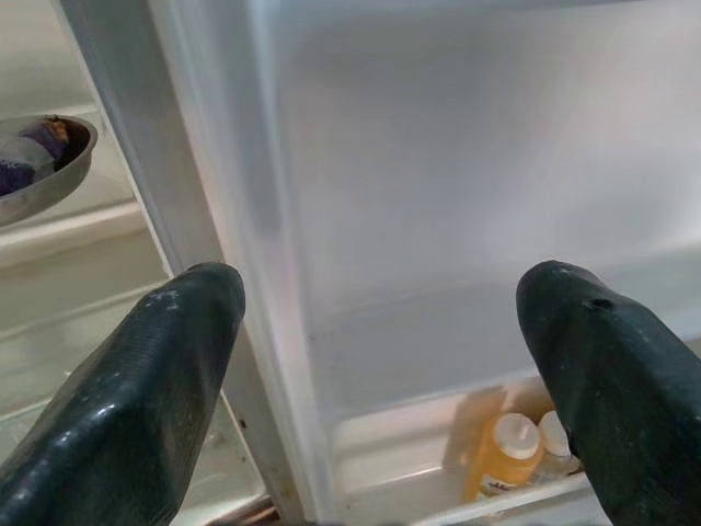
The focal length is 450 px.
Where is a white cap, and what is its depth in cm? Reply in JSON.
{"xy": [517, 437], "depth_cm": 42.1}
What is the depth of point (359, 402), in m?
0.232
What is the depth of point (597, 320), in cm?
7.3
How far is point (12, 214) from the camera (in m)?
0.281
